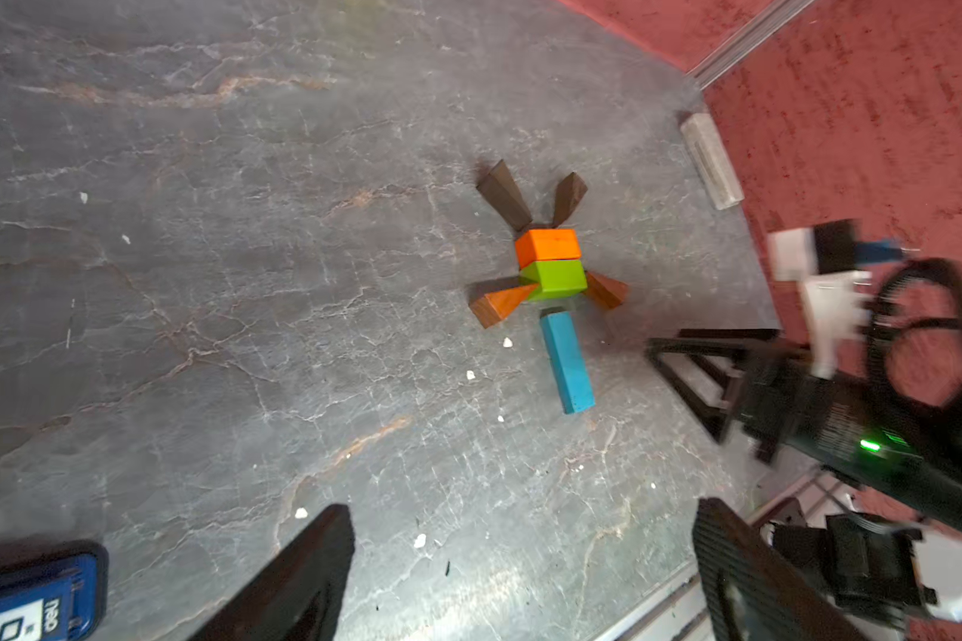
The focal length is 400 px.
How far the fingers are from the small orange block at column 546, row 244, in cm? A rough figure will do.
32 cm
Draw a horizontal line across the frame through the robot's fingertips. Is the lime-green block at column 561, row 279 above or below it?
above
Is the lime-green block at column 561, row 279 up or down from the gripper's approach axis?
down
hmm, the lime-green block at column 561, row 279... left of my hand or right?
right
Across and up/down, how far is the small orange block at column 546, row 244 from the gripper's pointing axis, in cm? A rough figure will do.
2 cm right, 5 cm down
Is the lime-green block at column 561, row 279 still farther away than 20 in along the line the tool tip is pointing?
no
